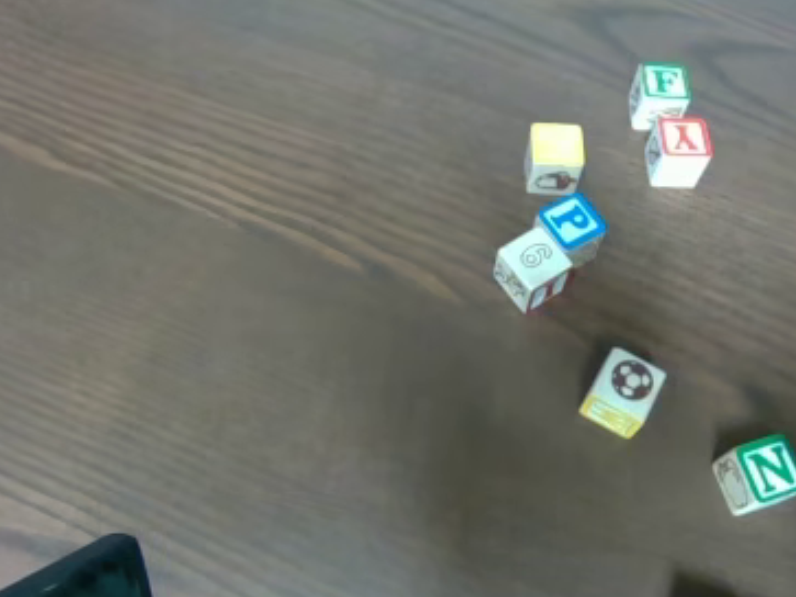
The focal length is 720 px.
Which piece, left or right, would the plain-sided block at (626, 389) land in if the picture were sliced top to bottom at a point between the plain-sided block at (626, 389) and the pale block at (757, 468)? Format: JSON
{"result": "left"}
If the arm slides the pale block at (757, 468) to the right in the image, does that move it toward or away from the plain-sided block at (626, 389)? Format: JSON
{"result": "away from"}
